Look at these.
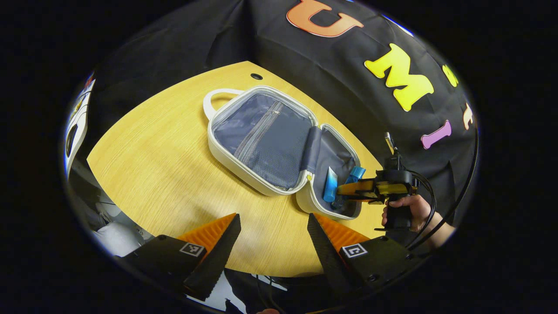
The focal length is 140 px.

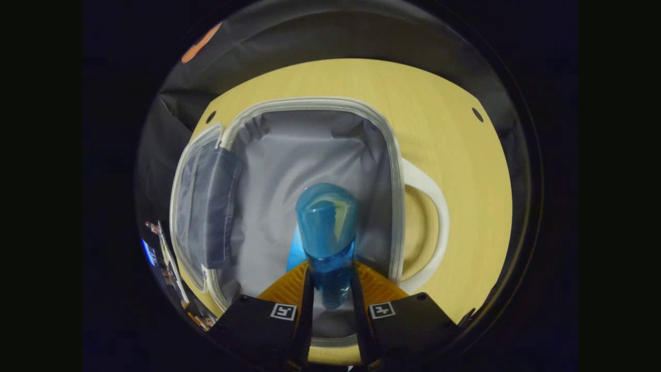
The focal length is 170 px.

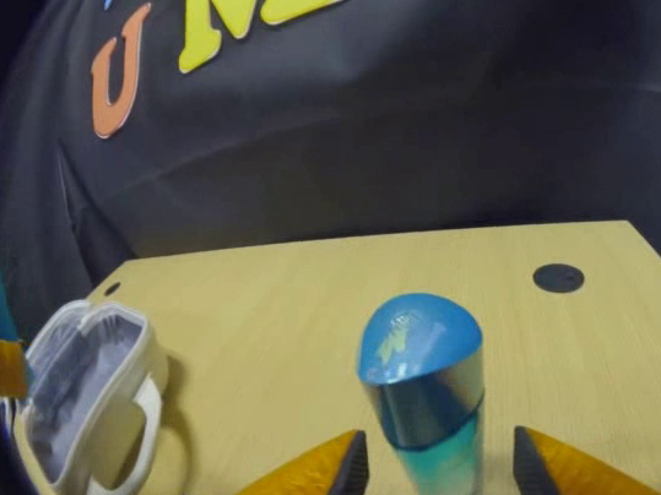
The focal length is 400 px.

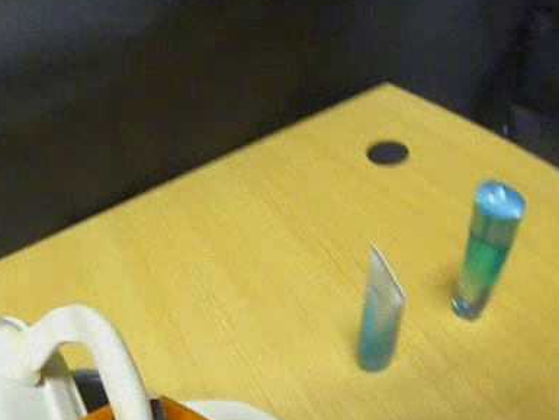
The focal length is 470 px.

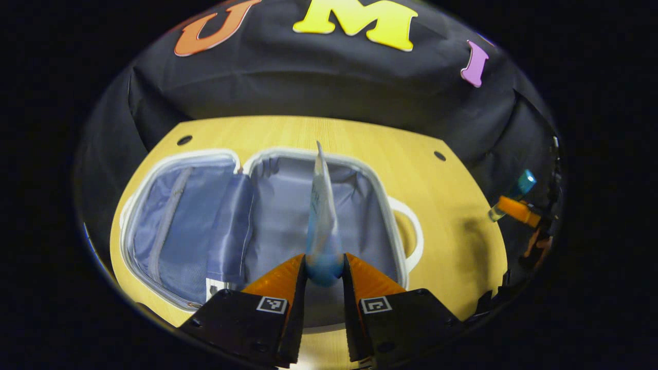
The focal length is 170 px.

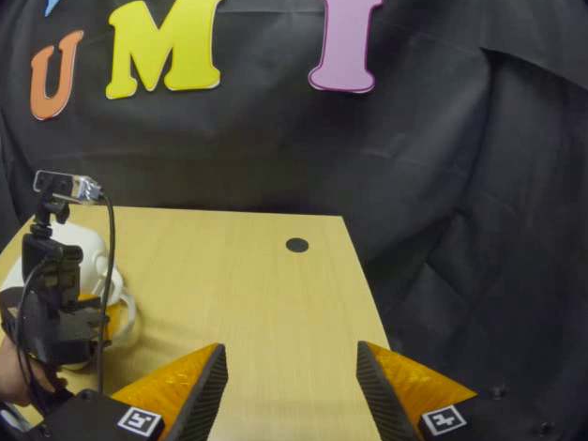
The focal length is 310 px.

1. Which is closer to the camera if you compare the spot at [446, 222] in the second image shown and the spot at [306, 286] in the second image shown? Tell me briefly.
the spot at [306, 286] in the second image shown
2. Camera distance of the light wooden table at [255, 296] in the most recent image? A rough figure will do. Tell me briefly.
Its depth is about 57 cm.
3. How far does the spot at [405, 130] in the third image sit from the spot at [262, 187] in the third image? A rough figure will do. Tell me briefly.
approx 26 cm
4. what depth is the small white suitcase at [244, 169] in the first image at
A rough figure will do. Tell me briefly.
Its depth is about 22 cm.
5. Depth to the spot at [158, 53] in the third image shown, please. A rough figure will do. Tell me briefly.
It's 60 cm away.
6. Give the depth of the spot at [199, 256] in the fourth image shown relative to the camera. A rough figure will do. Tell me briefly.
It's roughly 43 cm from the lens.
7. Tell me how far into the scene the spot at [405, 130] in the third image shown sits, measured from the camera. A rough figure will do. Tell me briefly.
Depth: 51 cm.
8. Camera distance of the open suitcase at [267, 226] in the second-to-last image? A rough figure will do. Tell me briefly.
It's roughly 23 cm from the lens.
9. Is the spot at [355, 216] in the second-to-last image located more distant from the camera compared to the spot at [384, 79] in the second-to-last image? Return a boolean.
false
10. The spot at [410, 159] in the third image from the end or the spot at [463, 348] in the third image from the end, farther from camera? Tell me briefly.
The farther one is the spot at [410, 159] in the third image from the end.
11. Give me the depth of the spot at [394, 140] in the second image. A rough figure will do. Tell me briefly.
The camera is 14 cm from the spot at [394, 140] in the second image.
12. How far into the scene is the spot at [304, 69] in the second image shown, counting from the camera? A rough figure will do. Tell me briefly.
Around 36 cm.
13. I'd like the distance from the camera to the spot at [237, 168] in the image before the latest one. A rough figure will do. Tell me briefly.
About 22 cm.
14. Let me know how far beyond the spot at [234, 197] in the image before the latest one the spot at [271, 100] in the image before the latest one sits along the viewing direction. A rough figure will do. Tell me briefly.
by 24 cm
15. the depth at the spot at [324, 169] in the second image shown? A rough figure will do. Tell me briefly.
22 cm, roughly.
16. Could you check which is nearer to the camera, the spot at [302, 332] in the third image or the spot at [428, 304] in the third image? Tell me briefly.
Closer: the spot at [428, 304] in the third image
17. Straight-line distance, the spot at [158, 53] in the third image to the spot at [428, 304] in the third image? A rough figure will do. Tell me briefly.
Around 76 cm.
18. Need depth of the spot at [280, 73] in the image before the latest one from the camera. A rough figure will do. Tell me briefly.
Estimated at 35 cm.
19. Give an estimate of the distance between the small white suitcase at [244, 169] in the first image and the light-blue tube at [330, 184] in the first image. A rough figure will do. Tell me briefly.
Around 24 cm, point to point.
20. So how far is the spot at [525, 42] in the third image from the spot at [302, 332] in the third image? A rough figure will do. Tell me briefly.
It's about 48 cm.
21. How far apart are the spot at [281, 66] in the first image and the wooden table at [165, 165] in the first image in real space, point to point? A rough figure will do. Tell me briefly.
They're about 64 cm apart.
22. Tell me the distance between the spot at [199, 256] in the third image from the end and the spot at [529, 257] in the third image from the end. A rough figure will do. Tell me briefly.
About 30 cm, straight-line.
